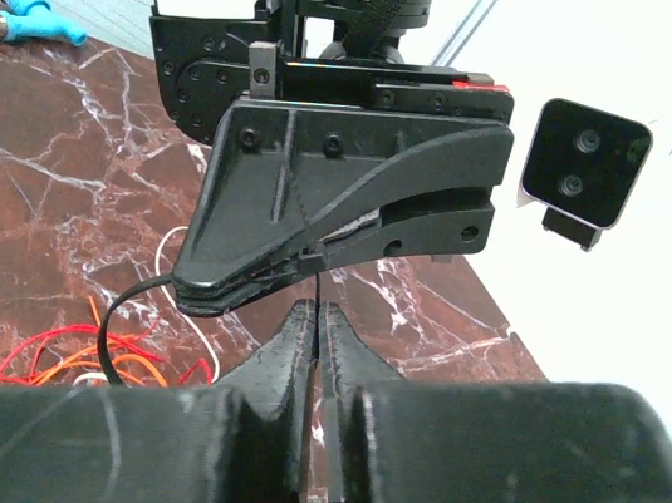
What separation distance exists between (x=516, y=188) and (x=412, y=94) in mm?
67

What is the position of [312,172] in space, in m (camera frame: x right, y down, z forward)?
(-0.008, -0.027, 0.169)

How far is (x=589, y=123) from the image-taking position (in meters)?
0.178

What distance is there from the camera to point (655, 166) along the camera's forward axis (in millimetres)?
179

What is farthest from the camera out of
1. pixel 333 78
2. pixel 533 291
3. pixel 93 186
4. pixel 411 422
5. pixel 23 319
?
pixel 533 291

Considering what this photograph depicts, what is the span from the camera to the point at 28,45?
506 mm

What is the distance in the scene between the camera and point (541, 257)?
26.31 inches

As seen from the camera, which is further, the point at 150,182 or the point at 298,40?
the point at 150,182

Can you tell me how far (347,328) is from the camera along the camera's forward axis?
0.387 ft

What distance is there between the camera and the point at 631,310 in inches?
22.55

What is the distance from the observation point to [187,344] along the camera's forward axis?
0.351m

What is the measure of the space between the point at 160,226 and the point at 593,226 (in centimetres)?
34.2

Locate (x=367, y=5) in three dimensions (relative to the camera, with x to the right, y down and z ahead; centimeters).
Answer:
(1.4, -11.0, 21.9)

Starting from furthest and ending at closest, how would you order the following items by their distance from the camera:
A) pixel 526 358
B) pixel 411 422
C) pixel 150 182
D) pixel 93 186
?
pixel 526 358, pixel 150 182, pixel 93 186, pixel 411 422

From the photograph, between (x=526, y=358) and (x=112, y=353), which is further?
(x=526, y=358)

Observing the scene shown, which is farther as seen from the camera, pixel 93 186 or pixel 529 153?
pixel 93 186

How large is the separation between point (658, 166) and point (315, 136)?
4.96 inches

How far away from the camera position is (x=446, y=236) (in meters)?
0.185

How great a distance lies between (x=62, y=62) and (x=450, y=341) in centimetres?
52.1

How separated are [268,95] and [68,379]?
216 mm

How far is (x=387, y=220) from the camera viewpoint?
0.562ft

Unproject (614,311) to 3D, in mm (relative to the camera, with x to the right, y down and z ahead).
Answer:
(328, 71, 587)

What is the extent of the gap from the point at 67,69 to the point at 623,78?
0.660m
